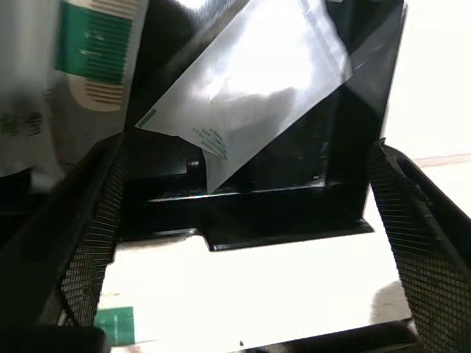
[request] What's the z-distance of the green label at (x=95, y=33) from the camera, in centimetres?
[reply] 16.5 cm
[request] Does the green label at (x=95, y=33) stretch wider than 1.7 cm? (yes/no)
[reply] Yes
